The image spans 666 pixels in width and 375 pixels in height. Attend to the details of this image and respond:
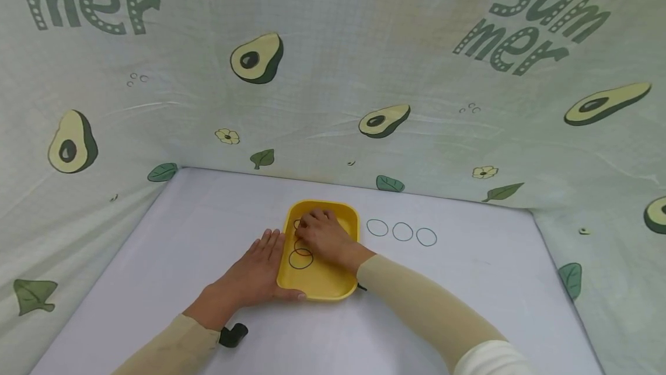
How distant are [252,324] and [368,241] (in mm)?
315

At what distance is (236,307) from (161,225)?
0.36 meters

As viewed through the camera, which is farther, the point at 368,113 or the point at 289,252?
the point at 289,252

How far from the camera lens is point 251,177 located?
765 mm

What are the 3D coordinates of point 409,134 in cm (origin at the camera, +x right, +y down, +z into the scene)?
(16.5, -12.7, 57.6)

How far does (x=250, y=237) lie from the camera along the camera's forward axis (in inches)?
26.23

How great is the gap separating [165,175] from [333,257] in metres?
0.50

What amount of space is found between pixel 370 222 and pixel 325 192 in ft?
0.52

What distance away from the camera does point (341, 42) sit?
0.43 metres

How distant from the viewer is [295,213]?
0.63m

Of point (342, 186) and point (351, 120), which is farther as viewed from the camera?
point (342, 186)

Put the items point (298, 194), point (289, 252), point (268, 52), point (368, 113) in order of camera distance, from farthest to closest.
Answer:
point (298, 194)
point (289, 252)
point (368, 113)
point (268, 52)

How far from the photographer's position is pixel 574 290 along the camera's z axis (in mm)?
564

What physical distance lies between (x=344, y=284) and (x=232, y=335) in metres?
0.24

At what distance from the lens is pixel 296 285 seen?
0.54m

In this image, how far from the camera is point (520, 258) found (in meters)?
0.64

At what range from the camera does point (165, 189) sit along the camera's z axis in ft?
2.26

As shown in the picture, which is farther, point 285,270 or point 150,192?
point 150,192

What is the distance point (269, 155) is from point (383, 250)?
38.1 centimetres

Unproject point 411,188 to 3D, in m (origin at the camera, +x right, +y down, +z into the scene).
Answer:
(0.217, 0.004, 0.736)

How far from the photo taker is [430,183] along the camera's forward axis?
70.5 centimetres

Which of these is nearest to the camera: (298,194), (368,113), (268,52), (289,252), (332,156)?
(268,52)

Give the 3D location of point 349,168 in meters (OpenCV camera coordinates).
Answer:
(0.043, -0.055, 0.691)
